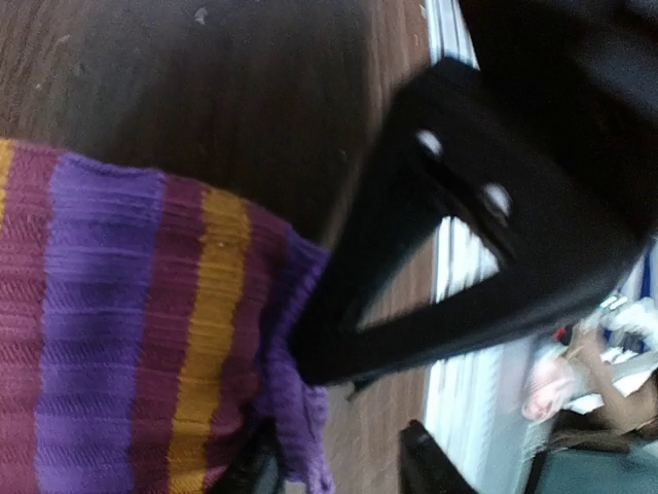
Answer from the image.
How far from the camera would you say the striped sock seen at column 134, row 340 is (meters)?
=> Its depth is about 0.062 meters.
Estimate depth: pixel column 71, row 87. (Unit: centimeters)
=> It's about 5.3 centimeters away.
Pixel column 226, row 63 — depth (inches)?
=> Around 3.2 inches.
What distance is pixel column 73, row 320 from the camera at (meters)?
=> Somewhere near 0.053 meters.
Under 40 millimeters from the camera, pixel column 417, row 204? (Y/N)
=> N
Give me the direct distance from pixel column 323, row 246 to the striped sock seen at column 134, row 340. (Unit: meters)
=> The distance is about 0.066 meters.
